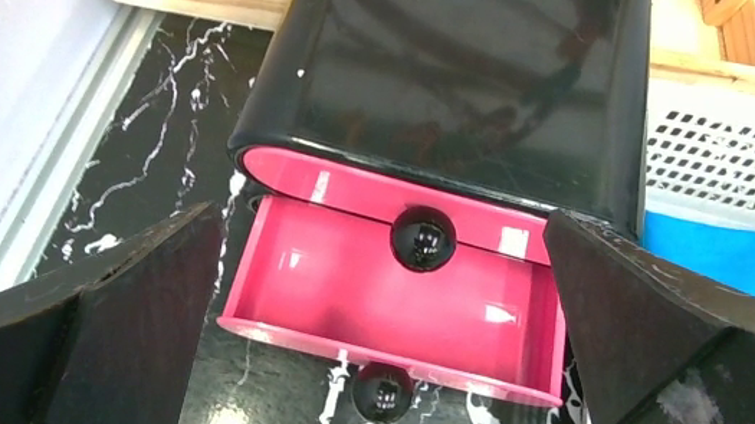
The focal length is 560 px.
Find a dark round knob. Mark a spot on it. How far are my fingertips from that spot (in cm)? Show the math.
Where the fingertips would meet: at (387, 221), depth ≈ 14.9 cm
Dark round knob: at (384, 388), depth ≈ 26.9 cm
Forward = object depth - fingertip depth = 26.9 - 14.9 = 12.0 cm
Right of the fingertips ≈ -0.3 cm
Down from the fingertips ≈ 9.6 cm
Straight-line distance = √(forward² + right² + down²) = √(12.0² + (-0.3)² + 9.6²) = 15.4 cm
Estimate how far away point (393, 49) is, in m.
0.258
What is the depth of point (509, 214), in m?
0.242
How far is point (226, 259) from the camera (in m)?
0.390
